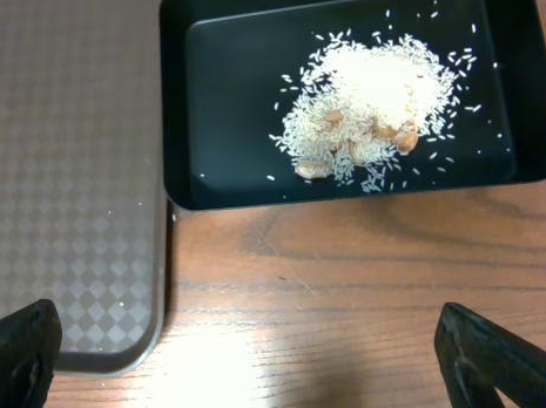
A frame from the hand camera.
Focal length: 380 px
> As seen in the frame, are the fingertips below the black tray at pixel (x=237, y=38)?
yes
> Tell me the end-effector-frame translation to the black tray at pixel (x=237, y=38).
left by 0.3 in, then up by 2.3 in, then forward by 11.1 in
